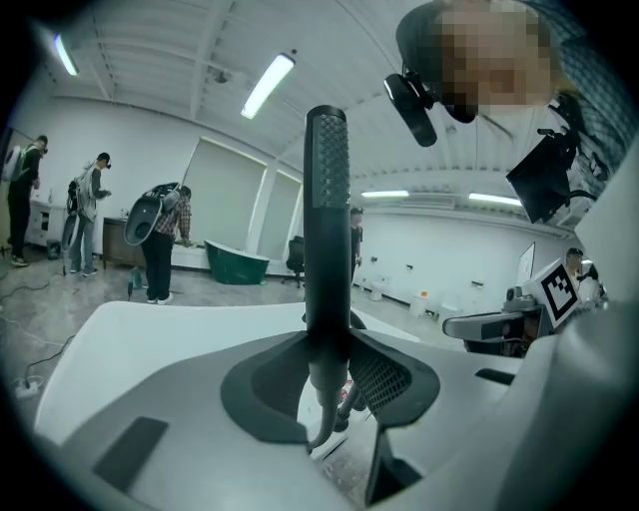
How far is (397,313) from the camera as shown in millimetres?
3027

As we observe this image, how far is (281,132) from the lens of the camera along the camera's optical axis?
2.301m

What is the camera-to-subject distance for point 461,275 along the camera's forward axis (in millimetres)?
2845

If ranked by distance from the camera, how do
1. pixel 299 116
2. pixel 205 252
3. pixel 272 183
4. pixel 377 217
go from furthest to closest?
pixel 377 217
pixel 272 183
pixel 205 252
pixel 299 116

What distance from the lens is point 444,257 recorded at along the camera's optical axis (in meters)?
3.174

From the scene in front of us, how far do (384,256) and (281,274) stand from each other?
3.009 meters

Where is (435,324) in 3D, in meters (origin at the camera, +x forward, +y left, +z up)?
(2.586, -2.368, -1.495)

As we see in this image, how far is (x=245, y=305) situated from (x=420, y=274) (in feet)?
13.197

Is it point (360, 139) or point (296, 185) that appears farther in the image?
point (296, 185)

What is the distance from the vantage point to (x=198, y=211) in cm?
234.8

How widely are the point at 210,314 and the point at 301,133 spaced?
3.012m

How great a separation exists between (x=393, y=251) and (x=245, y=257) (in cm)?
380.8

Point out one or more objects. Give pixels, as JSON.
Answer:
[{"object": "wand", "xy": [326, 220]}, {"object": "silver hose", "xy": [325, 424]}]

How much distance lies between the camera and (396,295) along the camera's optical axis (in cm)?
397.0

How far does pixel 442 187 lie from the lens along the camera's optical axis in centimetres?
261.2

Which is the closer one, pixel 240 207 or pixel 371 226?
pixel 240 207

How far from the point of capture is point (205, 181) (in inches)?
90.46

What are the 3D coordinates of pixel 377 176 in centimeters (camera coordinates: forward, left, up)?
(308.1, -122.5, 177.3)
